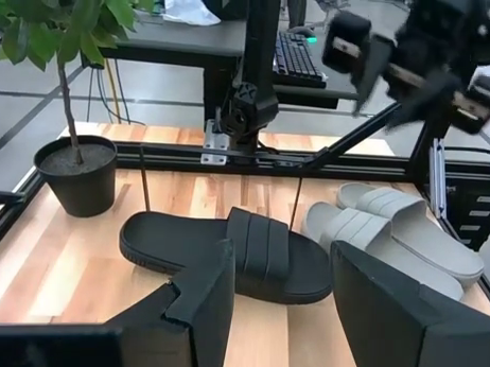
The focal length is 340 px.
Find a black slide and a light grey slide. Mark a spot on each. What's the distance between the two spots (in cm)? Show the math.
Black slide: at (283, 276), depth ≈ 38.0 cm
Light grey slide: at (384, 202), depth ≈ 56.0 cm
Offset in the image plane ≈ 19.7 cm
Depth offset = 56.0 - 38.0 = 18.0 cm
Straight-line distance = √(offset in the image plane² + depth offset²) = √(19.7² + 18.0²) = 26.7 cm
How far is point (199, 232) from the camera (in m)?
0.45
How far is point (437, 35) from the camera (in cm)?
32.5
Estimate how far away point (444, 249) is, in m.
0.52
